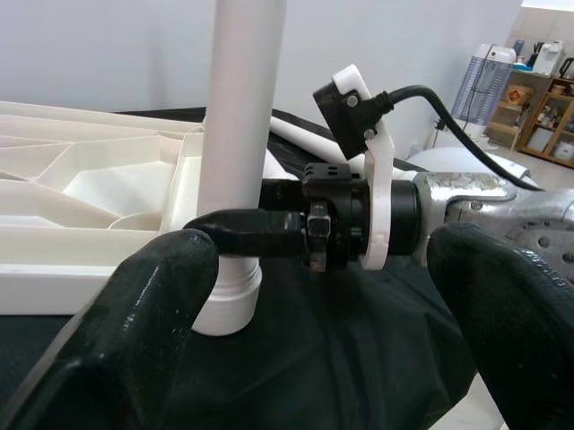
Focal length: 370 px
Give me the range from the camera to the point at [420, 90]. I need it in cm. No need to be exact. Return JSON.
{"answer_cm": 19}

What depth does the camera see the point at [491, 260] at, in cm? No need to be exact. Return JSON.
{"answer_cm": 8}

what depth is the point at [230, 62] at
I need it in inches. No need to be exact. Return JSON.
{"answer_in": 6}

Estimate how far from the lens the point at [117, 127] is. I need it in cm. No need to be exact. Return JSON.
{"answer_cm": 42}

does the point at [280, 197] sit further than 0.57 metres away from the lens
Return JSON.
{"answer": false}

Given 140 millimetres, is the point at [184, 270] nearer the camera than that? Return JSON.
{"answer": true}

